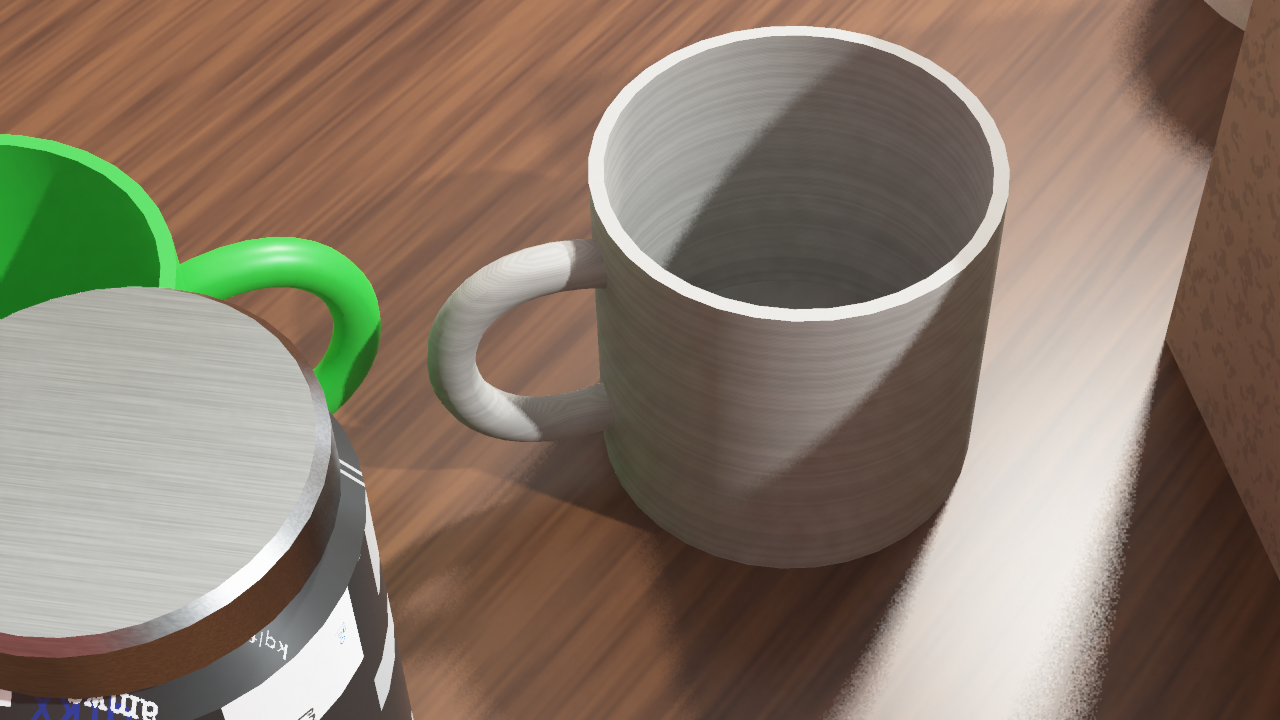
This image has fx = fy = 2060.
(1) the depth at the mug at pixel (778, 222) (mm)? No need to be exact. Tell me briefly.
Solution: Maybe 470 millimeters.
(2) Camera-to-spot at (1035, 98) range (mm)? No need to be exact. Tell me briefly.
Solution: I'd estimate 530 millimeters.
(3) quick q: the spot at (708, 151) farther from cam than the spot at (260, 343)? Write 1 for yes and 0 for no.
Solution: 1
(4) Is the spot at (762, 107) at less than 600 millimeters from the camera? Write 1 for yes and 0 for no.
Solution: 1
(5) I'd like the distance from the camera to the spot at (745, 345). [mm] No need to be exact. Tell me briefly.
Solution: Roughly 385 millimeters from the viewpoint.
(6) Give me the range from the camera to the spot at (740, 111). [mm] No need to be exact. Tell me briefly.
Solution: I'd say 443 millimeters.
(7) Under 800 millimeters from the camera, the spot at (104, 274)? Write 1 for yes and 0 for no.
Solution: 1
